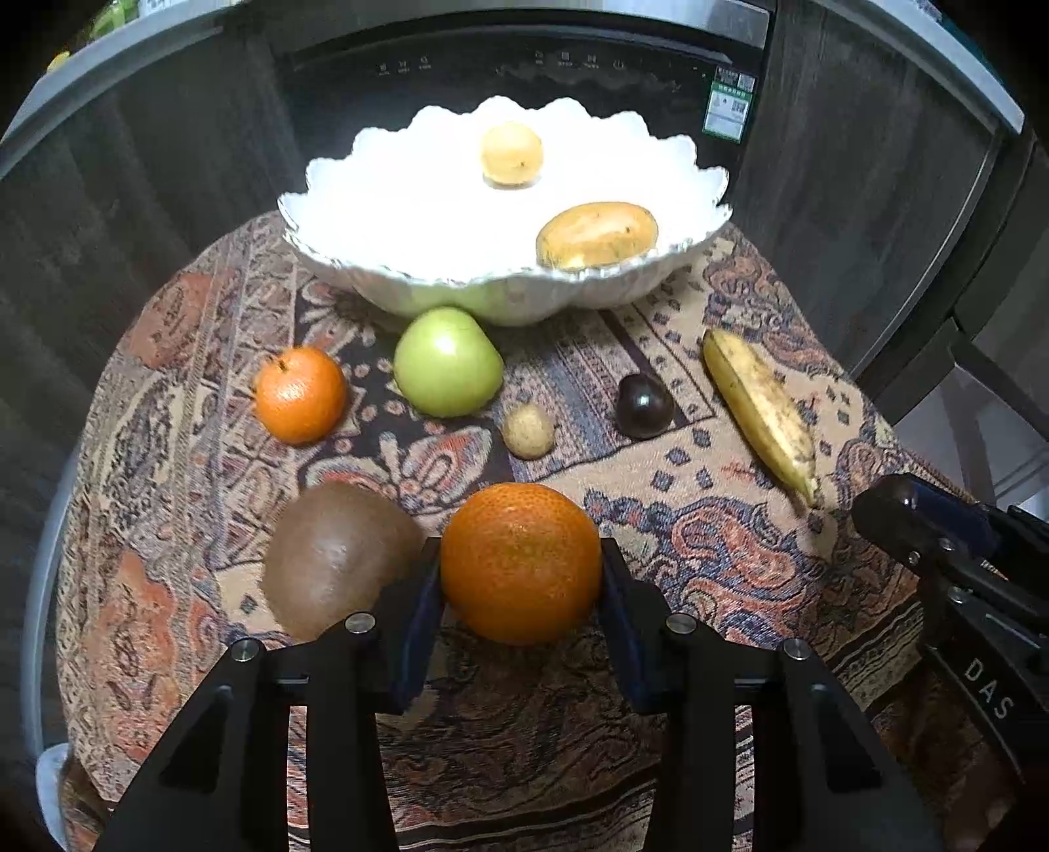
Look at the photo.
For a product photo, which of the small tan fruit @ (528, 430) or the green apple would need the bigger light tent? Return JSON.
Answer:
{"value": "the green apple"}
To set a cup down right next to the patterned cloth @ (720, 563), which side of the image should it go on, right or left? Return JSON.
Answer:
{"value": "right"}
Turn this picture through a full turn: is the small orange @ (300, 394) then on the left or right of it? Return JSON.
Answer:
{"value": "left"}
Is the small tan fruit @ (528, 430) less likely than the green apple to fit entirely within the robot hand? Return JSON.
Answer:
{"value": "no"}
